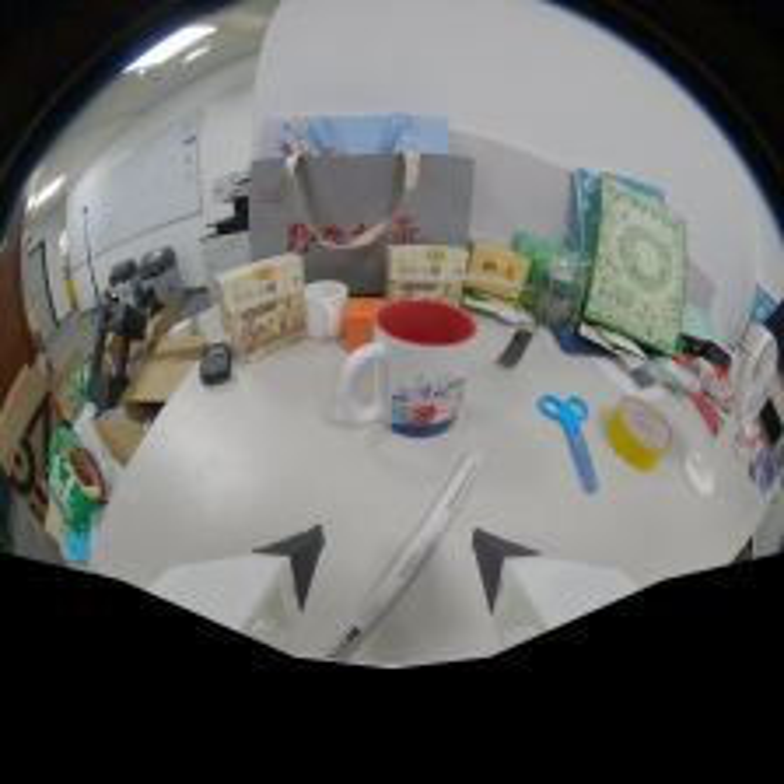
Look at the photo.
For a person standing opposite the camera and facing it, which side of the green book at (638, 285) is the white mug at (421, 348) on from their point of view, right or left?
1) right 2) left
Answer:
1
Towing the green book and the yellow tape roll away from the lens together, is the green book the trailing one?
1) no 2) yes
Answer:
1
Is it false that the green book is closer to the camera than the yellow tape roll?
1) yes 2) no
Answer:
1
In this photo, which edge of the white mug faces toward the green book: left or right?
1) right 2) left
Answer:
1
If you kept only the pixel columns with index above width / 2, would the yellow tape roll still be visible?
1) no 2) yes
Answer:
2
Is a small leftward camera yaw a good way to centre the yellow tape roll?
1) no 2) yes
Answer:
1
